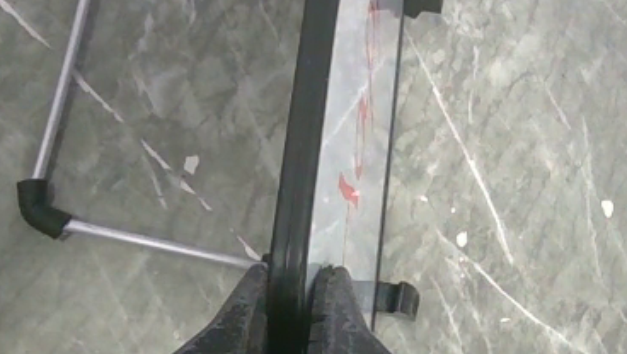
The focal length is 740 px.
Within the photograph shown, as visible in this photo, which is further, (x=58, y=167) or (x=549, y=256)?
(x=549, y=256)

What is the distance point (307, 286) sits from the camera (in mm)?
125

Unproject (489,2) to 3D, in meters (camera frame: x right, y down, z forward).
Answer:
(0.101, -0.099, 0.418)

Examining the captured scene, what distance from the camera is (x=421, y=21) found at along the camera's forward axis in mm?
393

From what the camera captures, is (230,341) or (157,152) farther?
(157,152)

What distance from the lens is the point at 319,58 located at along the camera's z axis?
0.136m

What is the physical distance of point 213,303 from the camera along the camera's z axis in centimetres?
30.2

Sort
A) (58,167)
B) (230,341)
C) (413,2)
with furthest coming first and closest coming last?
(413,2), (58,167), (230,341)

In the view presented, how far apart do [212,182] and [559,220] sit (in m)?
0.198

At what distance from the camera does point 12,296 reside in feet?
0.908

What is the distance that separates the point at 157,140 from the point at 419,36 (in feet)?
0.510

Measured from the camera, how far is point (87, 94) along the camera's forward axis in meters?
0.307

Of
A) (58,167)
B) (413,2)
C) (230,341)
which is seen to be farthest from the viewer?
(413,2)

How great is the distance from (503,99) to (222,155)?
16.9cm

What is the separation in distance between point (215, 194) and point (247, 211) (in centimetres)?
1.6

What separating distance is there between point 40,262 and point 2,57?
0.276 ft

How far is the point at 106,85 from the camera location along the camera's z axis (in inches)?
12.25

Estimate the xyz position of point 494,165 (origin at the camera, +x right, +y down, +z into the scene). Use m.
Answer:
(0.097, -0.006, 0.391)

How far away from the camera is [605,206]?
418mm

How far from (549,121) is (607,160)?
46 mm

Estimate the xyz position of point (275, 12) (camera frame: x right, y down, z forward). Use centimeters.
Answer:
(-1.8, -7.8, 35.4)

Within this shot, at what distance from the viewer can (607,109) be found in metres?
0.438
